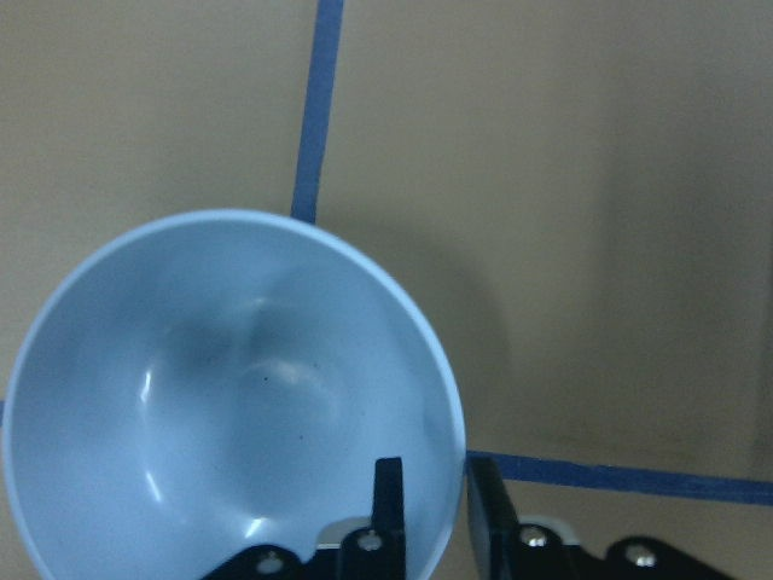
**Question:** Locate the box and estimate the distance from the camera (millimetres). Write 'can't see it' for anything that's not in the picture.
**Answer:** can't see it

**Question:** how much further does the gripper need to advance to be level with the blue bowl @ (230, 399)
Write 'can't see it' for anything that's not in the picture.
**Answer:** 43 mm

